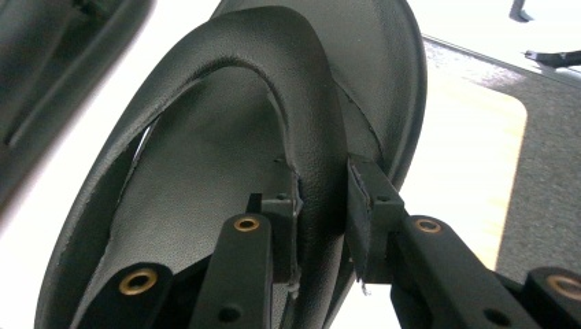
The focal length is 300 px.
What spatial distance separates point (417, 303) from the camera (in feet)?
0.211

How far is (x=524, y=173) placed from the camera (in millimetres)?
971

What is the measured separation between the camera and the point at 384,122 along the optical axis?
0.433 ft

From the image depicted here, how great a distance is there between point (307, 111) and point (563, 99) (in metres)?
1.350

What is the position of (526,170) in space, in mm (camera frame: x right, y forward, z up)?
(780, 973, -21)

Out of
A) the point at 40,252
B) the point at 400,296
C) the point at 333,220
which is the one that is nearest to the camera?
the point at 400,296

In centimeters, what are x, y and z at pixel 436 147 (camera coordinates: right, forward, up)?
(18.2, 36.8, 2.1)

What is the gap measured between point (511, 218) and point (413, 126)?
1.055m

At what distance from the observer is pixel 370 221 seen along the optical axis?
75 mm

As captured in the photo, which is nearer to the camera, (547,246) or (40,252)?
(40,252)

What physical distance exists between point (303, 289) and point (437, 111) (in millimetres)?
359

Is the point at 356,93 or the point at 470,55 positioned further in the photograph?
the point at 470,55

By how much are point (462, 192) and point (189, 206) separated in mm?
331

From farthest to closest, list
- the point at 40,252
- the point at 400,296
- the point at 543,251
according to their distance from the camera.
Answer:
the point at 543,251 > the point at 40,252 > the point at 400,296

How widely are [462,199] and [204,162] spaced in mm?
325

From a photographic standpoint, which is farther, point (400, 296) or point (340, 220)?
point (340, 220)

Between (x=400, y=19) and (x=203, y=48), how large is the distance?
9.5 centimetres

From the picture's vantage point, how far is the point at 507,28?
1.090 meters

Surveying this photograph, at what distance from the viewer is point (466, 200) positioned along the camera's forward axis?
351 mm

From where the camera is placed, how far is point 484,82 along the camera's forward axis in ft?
3.439

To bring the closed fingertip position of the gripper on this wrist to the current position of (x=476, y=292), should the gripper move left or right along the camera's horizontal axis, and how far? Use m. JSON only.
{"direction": "right", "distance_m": 0.023}

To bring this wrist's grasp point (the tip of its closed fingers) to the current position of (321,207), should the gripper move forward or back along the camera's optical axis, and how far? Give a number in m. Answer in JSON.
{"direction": "back", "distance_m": 0.022}

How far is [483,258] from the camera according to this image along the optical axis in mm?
348

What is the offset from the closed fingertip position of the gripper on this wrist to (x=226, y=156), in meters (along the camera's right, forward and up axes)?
(-0.039, 0.030, 0.010)

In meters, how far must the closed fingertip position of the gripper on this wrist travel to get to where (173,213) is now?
0.071

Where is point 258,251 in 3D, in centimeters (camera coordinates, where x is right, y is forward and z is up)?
(-0.7, 6.2, -1.8)

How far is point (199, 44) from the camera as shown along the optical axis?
0.105 m
